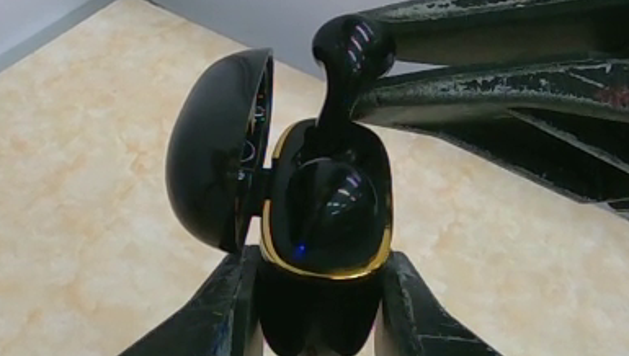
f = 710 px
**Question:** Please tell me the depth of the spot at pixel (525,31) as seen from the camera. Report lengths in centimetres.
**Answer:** roughly 13.9 centimetres

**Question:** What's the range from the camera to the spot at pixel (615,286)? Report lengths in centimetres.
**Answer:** roughly 66.0 centimetres

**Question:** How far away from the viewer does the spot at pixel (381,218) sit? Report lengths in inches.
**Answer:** roughly 4.7 inches

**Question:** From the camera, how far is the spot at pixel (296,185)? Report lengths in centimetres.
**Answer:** roughly 12.0 centimetres

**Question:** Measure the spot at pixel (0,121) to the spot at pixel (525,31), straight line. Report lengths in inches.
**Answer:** roughly 23.3 inches

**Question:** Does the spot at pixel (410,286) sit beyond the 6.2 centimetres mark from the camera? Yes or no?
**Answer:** yes

